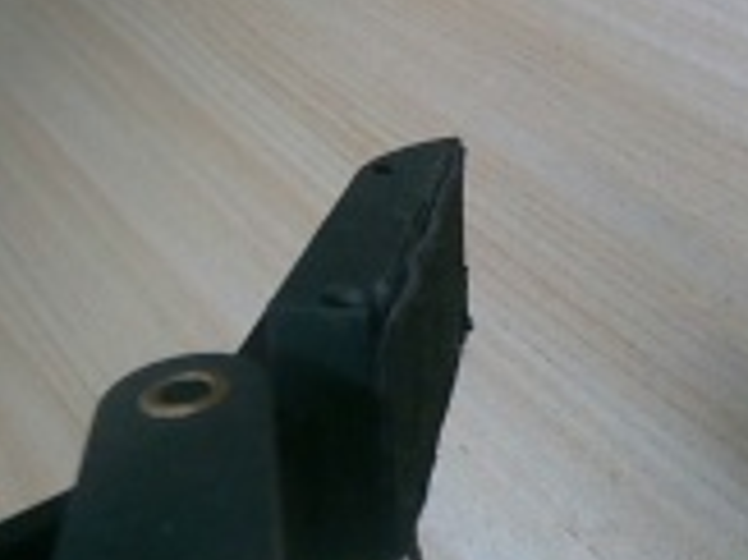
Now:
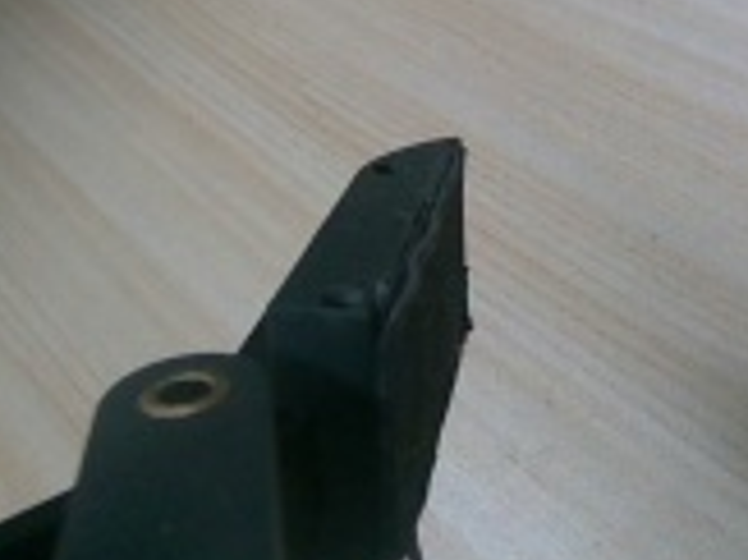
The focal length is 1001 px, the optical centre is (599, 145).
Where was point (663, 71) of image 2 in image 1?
[738, 118]
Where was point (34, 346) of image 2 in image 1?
[68, 374]
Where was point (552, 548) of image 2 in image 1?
out of view
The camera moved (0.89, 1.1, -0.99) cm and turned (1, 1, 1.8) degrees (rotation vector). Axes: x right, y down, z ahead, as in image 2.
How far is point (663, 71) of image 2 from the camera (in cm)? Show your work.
In image 1: (738, 118)
Lens distortion: small
Corrected for the turn = (738, 118) rotated by (-1, -1, -1.8) degrees = (720, 131)
Parallax in y = 131 - 71 = 60 px
Pixels from centre = 131 - 145 = -14 px
Depth = (focal length * move down - pixels from centre * move ahead) / parallax = (1001 * 1.1 - (-14) * (-0.99)) / 60 = (1101.1 - 13.86) / 60 = 1087.24 / 60 = 18.1 cm
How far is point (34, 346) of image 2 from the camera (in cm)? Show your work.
In image 1: (68, 374)
Lens distortion: small
Corrected for the turn = (68, 374) rotated by (-1, -1, -1.8) degrees = (51, 412)
Parallax in y = 412 - 346 = 66 px
Pixels from centre = 412 - 145 = 267 px
Depth = (focal length * move down - pixels from centre * move ahead) / parallax = (1001 * 1.1 - 267 * (-0.99)) / 66 = (1101.1 - (-264.33)) / 66 = 1365.43 / 66 = 20.7 cm
